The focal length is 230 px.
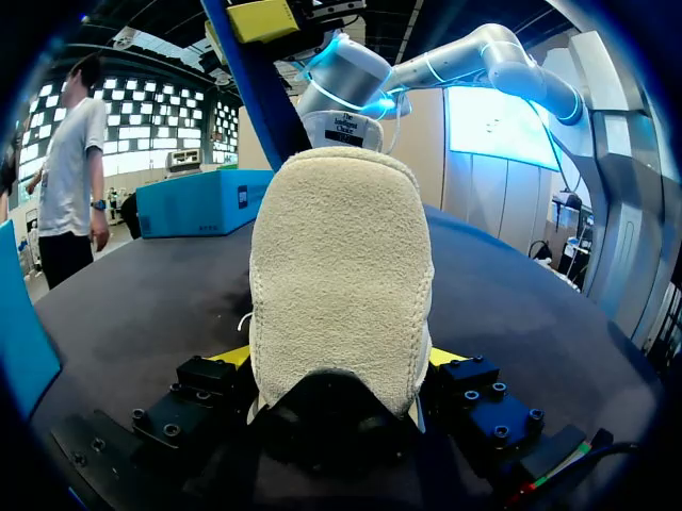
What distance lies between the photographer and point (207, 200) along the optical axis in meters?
0.406

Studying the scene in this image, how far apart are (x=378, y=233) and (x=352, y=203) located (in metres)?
0.013

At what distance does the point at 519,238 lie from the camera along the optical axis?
6.588 ft

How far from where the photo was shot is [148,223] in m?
0.423

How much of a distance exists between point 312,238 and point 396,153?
2252 mm

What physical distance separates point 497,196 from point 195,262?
260.1 centimetres

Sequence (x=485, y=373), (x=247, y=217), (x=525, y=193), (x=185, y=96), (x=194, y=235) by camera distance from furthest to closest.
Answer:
(x=185, y=96), (x=525, y=193), (x=247, y=217), (x=194, y=235), (x=485, y=373)

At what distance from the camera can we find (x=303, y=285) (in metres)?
0.075

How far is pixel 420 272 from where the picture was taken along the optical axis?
0.247 ft

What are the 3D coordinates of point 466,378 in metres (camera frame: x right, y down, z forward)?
(0.048, 0.045, 0.067)

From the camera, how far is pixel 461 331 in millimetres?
168

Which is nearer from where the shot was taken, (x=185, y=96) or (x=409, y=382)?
(x=409, y=382)

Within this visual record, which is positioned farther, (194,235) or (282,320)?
(194,235)

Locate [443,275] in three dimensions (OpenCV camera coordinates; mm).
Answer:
(138, 19, 274)

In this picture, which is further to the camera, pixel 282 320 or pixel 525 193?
pixel 525 193

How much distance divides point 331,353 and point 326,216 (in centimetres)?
4.7

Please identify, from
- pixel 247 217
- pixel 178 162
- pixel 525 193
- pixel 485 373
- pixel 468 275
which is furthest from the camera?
pixel 178 162

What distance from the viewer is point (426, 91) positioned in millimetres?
1633

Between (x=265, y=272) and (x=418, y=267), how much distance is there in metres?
0.053

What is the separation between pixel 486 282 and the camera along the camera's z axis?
253mm

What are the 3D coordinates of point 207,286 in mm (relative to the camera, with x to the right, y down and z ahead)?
(-156, 31, 234)

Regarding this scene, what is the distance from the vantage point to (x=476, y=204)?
6.516ft

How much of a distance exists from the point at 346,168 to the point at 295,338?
0.201 feet
